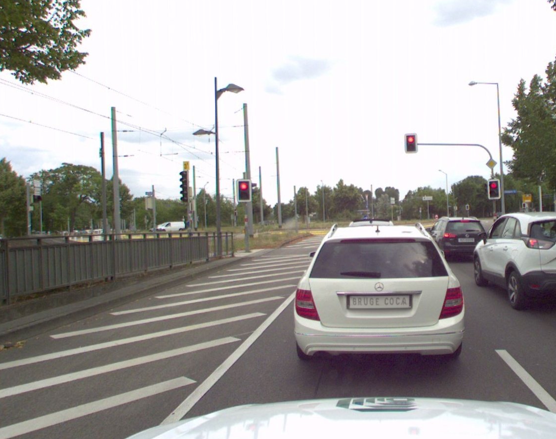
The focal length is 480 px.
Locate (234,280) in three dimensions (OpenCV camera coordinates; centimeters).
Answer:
(-95, 149, 1237)

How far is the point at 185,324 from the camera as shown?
7.37 m

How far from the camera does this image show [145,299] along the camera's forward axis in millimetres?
9897

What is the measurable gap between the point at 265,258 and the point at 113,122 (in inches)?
726

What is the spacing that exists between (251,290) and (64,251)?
3.44 metres

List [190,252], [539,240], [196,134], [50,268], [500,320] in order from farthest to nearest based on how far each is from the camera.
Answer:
1. [196,134]
2. [190,252]
3. [50,268]
4. [539,240]
5. [500,320]

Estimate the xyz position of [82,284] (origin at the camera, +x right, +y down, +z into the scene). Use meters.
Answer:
(-3.54, 1.21, 9.92)

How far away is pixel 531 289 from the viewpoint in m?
6.76

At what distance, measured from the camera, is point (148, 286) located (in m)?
10.7

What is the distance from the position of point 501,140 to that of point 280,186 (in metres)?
27.1

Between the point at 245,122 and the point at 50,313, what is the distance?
24161 millimetres

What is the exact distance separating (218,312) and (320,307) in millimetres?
3989

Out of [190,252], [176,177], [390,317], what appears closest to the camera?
[390,317]

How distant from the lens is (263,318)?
744 centimetres

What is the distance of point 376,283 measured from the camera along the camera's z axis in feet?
14.1

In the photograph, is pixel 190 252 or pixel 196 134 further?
pixel 196 134

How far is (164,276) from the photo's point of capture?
1253 cm

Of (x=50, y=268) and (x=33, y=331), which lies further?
(x=50, y=268)

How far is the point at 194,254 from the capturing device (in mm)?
15059

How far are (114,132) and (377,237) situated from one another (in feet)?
99.9

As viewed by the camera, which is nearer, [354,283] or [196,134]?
[354,283]

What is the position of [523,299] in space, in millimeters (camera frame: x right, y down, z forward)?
(3902, 1272, 7031)

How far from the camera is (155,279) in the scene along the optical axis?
1182cm
